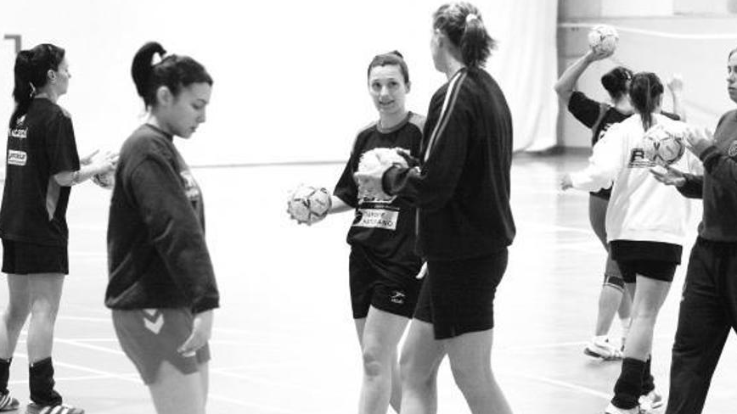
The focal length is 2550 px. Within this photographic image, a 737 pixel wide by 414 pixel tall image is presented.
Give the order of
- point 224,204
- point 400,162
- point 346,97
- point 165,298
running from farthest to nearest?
point 346,97 > point 224,204 > point 400,162 > point 165,298

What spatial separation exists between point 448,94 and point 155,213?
188 centimetres

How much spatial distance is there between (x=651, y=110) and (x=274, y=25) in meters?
32.2

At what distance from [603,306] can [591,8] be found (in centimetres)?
3547

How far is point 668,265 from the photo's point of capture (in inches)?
543

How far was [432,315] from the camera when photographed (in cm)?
1011

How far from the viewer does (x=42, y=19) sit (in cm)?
4099

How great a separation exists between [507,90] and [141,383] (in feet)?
122

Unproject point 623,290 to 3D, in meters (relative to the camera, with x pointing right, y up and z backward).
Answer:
(1.70, -0.56, -16.99)

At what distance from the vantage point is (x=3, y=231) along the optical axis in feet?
45.6

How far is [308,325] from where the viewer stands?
18.8 metres

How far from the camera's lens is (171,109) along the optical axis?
8.59 metres

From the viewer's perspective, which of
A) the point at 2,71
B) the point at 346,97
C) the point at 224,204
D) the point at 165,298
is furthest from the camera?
the point at 346,97

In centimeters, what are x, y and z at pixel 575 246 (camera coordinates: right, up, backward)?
(222, -42, -2738)

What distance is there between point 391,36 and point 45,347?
3522cm

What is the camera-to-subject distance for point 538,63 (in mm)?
53055

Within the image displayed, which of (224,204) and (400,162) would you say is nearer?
(400,162)

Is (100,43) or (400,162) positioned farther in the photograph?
(100,43)

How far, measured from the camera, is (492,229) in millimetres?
9930

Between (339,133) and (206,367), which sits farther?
(339,133)

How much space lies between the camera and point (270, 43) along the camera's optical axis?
4601 cm

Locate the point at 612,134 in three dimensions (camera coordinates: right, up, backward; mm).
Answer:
(1354, 403, -14130)

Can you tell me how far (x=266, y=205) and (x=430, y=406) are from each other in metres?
23.1
